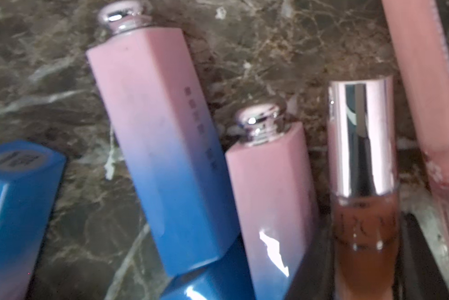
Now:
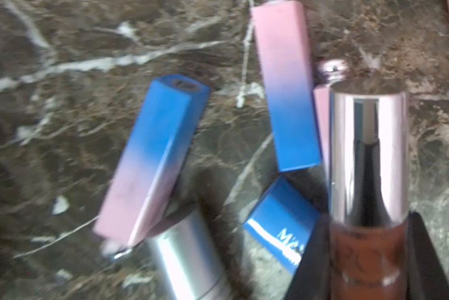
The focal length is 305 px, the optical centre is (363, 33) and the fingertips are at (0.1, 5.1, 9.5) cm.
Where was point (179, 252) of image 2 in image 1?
out of view
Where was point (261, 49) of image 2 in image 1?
[109, 104]
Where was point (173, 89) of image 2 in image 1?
out of view
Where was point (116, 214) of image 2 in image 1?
out of view
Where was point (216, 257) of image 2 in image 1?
out of view
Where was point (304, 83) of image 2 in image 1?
[180, 147]
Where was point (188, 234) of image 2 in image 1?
out of view
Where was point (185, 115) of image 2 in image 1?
[4, 209]
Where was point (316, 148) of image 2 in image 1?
[211, 239]
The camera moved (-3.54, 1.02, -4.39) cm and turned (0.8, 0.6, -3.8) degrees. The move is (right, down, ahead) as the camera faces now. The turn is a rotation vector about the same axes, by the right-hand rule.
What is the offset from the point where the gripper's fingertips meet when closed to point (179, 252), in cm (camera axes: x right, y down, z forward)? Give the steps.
In image 1: out of view, so can't triangulate
Depth by eye ~ 13.6 cm
Right of the camera ~ -8.3 cm
Down from the camera ~ 9.1 cm
Offset = (right, down, depth) - fingertips = (-8.3, 9.1, 13.6) - (0.1, 5.1, 9.5) = (-8.4, 4.0, 4.1) cm
Would the fingertips close on that exact spot? no
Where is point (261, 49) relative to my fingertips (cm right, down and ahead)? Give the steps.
In image 1: (109, 104)
Lens distortion: small
Corrected for the turn = (109, 104) rotated by (-0.8, -0.6, 3.8) degrees = (98, 92)
Disparity in x = 98 - 261 = -163 px
Pixels from centre = 98 - 363 = -265 px
Depth = (focal length * move right - pixels from centre * move ahead) / disparity = (305 * (-3.54) - (-265) * (-4.39)) / (-163) = (-1079.7 - 1163.35) / (-163) = -2243.05 / (-163) = 13.8 cm
Right of the camera = (x - centre x) * depth / focal length = (261 - 363) * 13.8 / 305 = -4.6 cm
Down from the camera = (y - centre y) * depth / focal length = (49 - 33) * 13.8 / 305 = 0.7 cm
Offset = (right, down, depth) - fingertips = (-4.6, 0.7, 13.8) - (0.1, 5.1, 9.5) = (-4.7, -4.4, 4.3) cm
Would the fingertips close on that exact spot? no
